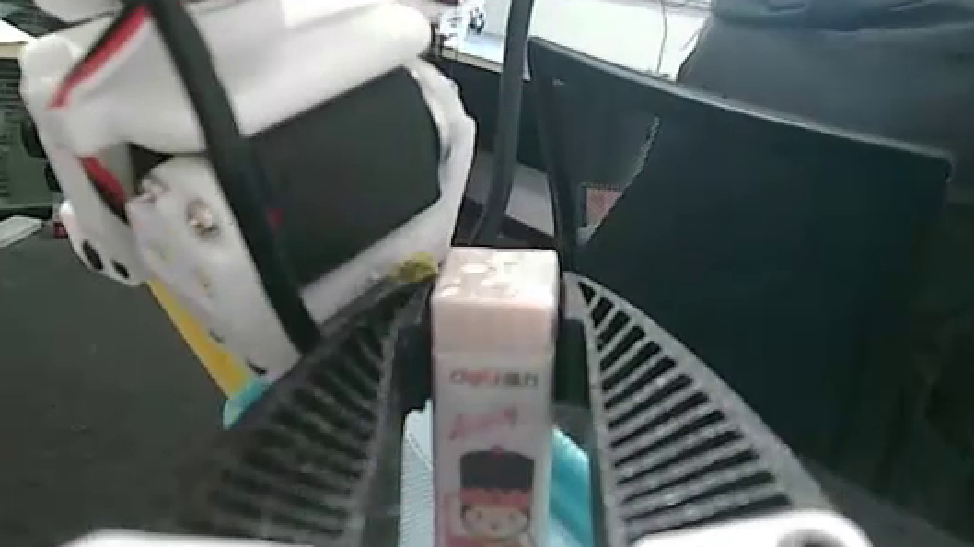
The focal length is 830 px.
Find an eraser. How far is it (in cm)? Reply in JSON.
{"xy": [494, 450], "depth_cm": 13.0}
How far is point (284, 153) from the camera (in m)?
0.14
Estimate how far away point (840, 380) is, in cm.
70.4
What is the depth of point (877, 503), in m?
0.43
